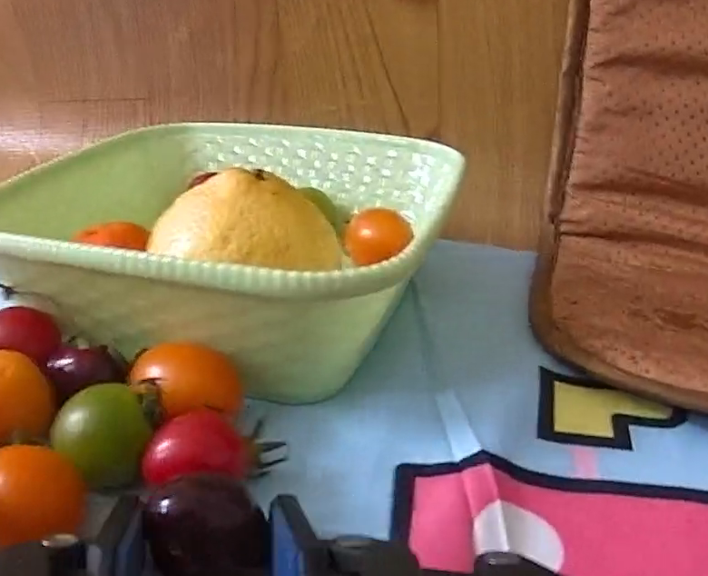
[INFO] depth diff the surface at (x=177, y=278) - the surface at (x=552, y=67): -15.0 centimeters
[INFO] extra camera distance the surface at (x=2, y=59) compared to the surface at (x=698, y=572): 24.8 centimeters
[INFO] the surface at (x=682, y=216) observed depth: 31.3 centimeters
